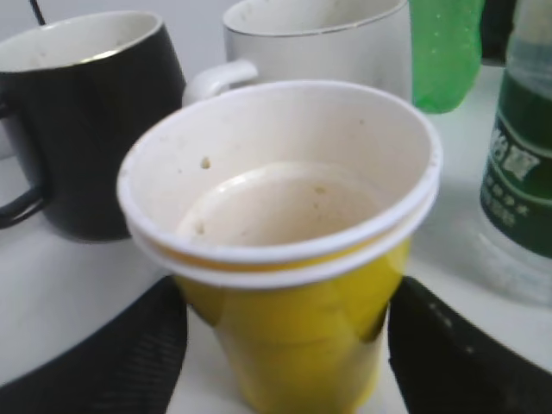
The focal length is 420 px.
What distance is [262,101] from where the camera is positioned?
0.118 m

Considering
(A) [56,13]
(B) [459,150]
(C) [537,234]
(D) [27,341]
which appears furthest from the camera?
(A) [56,13]

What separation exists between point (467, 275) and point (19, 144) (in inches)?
7.73

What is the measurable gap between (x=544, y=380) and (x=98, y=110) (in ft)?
0.559

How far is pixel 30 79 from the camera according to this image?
166mm

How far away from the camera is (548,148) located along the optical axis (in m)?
0.121

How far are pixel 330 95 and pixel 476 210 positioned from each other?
11.5 cm

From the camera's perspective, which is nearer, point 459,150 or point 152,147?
point 152,147

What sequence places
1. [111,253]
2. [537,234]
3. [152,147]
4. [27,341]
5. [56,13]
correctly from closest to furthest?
1. [152,147]
2. [537,234]
3. [27,341]
4. [111,253]
5. [56,13]

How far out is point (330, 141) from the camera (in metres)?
0.121

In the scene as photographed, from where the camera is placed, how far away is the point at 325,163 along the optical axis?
0.124 m

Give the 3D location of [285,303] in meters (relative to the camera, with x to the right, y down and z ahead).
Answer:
(0.002, 0.020, 0.078)

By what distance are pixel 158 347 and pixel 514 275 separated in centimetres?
12.3

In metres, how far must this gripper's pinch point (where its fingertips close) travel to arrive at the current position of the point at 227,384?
0.039

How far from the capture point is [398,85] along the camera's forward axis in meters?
0.183

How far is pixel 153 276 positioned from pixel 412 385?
11.9 centimetres

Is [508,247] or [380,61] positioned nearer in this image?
[508,247]

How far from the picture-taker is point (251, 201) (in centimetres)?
12.7

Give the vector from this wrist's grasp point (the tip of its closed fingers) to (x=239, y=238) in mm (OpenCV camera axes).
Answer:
(-14, -22, 6)

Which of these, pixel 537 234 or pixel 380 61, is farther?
pixel 380 61

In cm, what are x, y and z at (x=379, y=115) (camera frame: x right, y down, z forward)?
(2.6, -1.9, 10.7)

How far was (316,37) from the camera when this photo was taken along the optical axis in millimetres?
158

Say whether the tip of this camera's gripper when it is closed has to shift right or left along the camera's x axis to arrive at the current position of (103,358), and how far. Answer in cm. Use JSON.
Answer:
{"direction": "left", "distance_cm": 3.4}

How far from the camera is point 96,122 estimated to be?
0.177 m

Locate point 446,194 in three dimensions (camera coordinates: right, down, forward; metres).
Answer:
(0.082, 0.001, 0.206)

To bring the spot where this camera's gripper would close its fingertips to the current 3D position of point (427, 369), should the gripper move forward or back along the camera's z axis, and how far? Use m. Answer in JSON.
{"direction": "back", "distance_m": 0.027}
